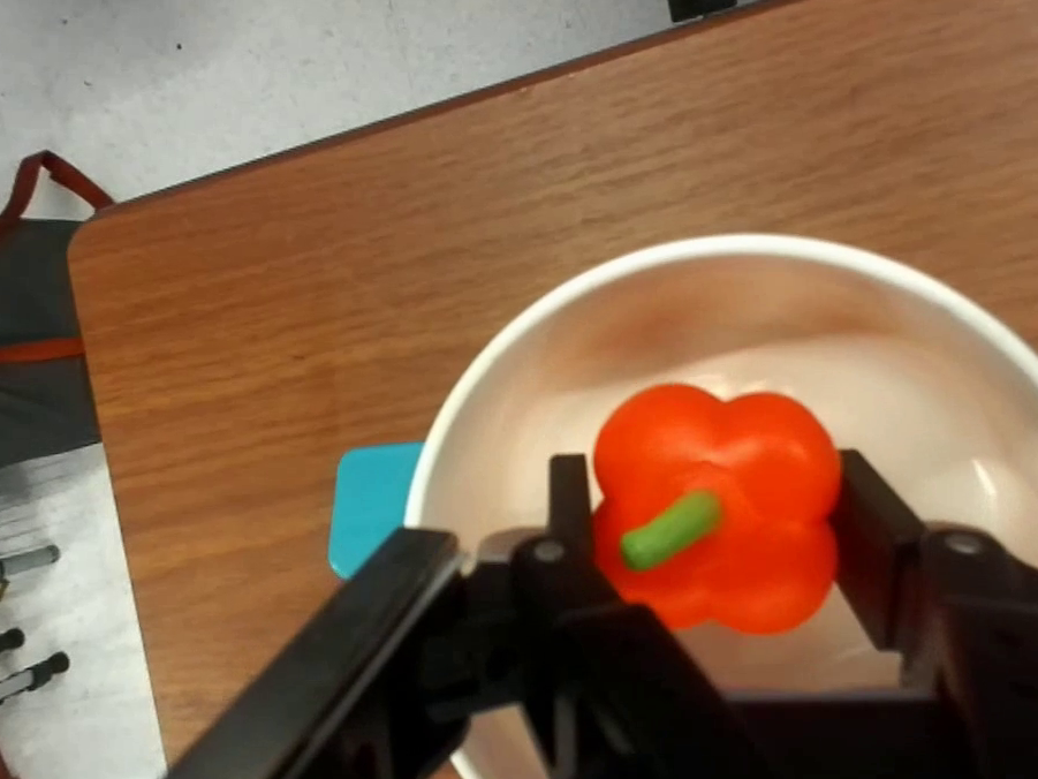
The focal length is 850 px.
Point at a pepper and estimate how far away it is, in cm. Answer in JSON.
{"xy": [735, 517], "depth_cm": 14.9}
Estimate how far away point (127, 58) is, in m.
1.100
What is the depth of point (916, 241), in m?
0.204
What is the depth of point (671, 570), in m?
0.150
